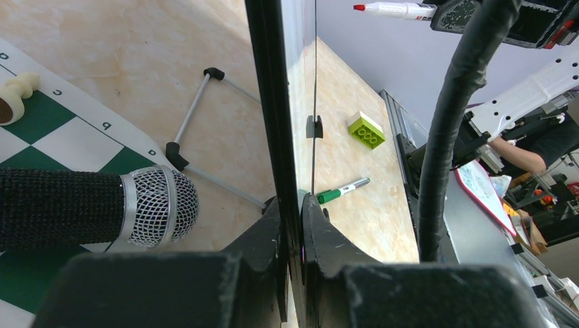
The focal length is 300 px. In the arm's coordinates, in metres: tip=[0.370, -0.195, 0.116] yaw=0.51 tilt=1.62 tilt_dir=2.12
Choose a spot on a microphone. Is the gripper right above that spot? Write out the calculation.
Microphone: at (65, 208)
Going straight down, the gripper lands at: (205, 273)
Offset right in the picture ~ -0.092 m
Offset up in the picture ~ -0.008 m (measured in the arm's xy plane; from this camera angle, the point appears above the landing spot)
Picture right, in the arm's axes = (cos(yaw), sin(yaw)) = (cos(0.51), sin(0.51)) = (0.873, 0.488)
Picture up, in the arm's axes = (-sin(yaw), cos(yaw)) = (-0.488, 0.873)
Move = offset right * picture right + offset up * picture up = -0.092 * (0.873, 0.488) + (-0.008) * (-0.488, 0.873) = (-0.076, -0.052) m
Target = tip + move = (0.370, -0.195) + (-0.076, -0.052) = (0.294, -0.247) m
Length of the move = sqrt((-0.076)**2 + (-0.052)**2) = 0.092 m
Lined up (within 0.02 m)? 0.092 >= 0.02, so no
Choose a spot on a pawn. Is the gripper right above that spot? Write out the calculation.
Pawn: at (18, 87)
Going straight down, the gripper lands at: (205, 273)
Offset right in the picture ~ -0.151 m
Offset up in the picture ~ 0.070 m
Picture right, in the arm's axes = (cos(yaw), sin(yaw)) = (cos(0.51), sin(0.51)) = (0.873, 0.488)
Picture up, in the arm's axes = (-sin(yaw), cos(yaw)) = (-0.488, 0.873)
Move = offset right * picture right + offset up * picture up = -0.151 * (0.873, 0.488) + 0.070 * (-0.488, 0.873) = (-0.166, -0.013) m
Target = tip + move = (0.370, -0.195) + (-0.166, -0.013) = (0.204, -0.208) m
Length of the move = sqrt((-0.166)**2 + (-0.013)**2) = 0.167 m
Lined up (within 0.02 m)? 0.167 >= 0.02, so no
